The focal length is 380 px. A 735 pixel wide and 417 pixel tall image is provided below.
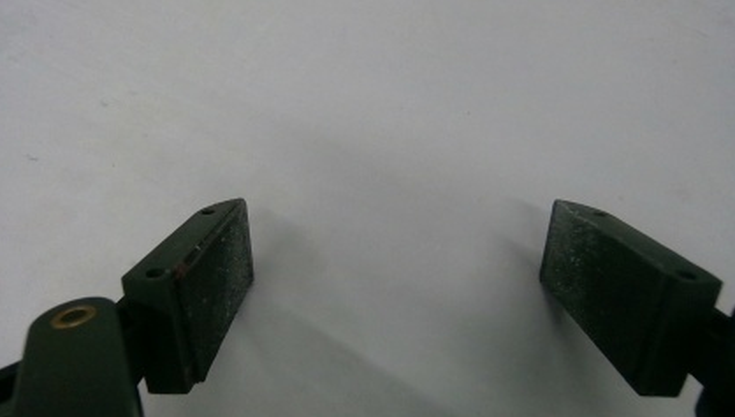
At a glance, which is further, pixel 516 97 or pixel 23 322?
pixel 516 97

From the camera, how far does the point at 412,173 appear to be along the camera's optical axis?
11.7cm

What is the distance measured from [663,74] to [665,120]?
22 millimetres

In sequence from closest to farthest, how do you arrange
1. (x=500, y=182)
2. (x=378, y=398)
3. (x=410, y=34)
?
(x=378, y=398) → (x=500, y=182) → (x=410, y=34)

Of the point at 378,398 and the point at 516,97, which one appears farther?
the point at 516,97

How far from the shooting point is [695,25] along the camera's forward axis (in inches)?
5.87

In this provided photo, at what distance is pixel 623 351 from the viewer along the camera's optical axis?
0.221ft

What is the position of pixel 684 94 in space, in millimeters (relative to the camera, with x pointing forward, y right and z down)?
(133, 111, -40)

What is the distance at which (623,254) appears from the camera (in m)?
0.067

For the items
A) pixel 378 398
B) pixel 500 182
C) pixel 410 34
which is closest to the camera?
pixel 378 398

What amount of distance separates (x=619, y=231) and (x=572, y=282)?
15mm

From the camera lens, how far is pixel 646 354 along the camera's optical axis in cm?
6.3

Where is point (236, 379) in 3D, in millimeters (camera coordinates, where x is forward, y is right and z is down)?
(91, -31, 41)

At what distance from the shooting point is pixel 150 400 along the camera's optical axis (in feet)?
0.259

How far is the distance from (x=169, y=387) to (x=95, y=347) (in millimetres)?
17

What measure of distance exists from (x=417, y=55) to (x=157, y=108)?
0.093 m

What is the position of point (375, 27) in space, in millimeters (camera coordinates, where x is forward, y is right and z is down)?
(147, 3, -70)

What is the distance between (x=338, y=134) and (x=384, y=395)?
77 mm

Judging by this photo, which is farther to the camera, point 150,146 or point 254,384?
point 150,146

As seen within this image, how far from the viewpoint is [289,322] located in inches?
3.80

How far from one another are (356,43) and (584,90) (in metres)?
0.083

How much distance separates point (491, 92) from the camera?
13.2 centimetres

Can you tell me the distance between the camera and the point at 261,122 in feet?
0.411
